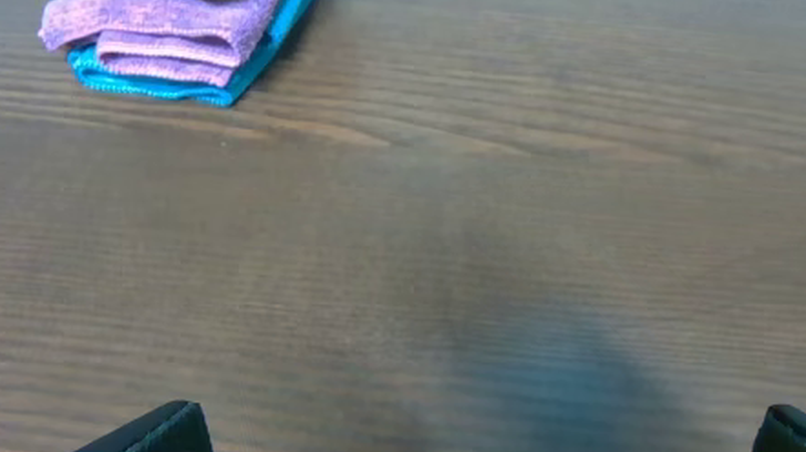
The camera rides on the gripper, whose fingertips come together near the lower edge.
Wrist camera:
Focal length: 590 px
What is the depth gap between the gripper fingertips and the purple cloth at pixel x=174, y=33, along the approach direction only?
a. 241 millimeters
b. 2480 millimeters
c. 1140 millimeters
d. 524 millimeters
a.
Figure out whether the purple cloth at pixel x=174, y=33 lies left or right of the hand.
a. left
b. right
a.
